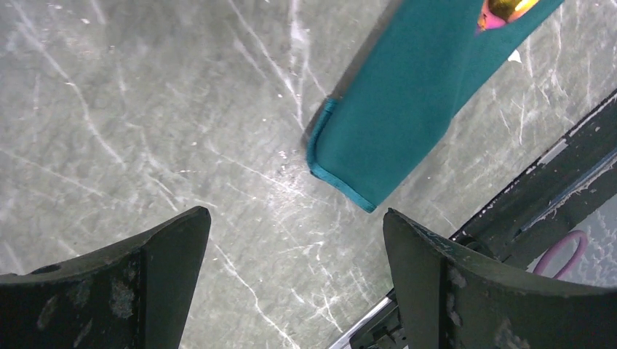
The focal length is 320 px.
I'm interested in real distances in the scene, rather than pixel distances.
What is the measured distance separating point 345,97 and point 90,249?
0.259 meters

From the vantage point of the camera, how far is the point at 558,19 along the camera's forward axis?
260 millimetres

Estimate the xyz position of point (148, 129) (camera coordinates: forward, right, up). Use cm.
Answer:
(24.1, -12.3, 3.6)

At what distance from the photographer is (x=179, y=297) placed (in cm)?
11.5

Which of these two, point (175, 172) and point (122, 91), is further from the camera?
point (175, 172)

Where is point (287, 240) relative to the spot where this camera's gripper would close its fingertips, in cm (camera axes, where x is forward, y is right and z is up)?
(16.1, -1.4, -4.6)

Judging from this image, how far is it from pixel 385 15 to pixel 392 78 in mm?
48

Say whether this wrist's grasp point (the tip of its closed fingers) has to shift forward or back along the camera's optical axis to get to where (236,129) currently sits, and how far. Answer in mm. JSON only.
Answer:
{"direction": "forward", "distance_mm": 104}

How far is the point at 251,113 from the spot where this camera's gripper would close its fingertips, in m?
0.127

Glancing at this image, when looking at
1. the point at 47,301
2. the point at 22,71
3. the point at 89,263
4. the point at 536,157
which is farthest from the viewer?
the point at 536,157

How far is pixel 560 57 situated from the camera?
27.5 centimetres

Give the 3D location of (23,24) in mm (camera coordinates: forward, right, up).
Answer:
(200, -182, 98)

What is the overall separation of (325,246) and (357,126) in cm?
13.6

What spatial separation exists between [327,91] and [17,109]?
225mm

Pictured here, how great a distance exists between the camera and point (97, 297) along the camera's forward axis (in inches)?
2.77

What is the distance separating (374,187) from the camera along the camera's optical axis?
27.4 cm

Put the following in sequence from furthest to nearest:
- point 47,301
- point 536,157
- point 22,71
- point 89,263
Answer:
point 536,157 > point 22,71 > point 89,263 > point 47,301

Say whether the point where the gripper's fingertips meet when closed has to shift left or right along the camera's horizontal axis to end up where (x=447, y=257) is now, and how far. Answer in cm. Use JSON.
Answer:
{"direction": "right", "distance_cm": 4.5}

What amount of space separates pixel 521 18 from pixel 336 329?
0.362 meters

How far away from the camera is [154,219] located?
10.85 inches

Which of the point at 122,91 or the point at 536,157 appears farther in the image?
the point at 536,157

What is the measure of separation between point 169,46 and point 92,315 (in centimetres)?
20.0

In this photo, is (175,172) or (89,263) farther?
(175,172)

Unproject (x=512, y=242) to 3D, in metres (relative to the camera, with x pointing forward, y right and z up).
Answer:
(0.361, 0.238, -0.077)

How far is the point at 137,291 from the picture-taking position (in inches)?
3.41

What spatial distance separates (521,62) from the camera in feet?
0.887

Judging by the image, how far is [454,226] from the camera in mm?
342
